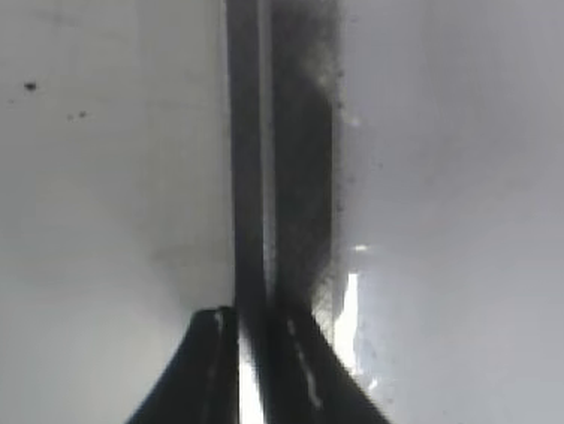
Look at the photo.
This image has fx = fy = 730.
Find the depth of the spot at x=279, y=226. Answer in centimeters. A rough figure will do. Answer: about 11 cm
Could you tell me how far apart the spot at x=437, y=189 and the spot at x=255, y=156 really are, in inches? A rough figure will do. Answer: about 1 in
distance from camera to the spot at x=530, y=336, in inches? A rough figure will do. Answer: about 5 in
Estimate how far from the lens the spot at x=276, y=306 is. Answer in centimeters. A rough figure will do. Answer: about 12 cm
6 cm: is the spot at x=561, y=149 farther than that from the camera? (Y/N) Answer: Y
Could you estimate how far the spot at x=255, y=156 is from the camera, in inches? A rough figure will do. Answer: about 4 in
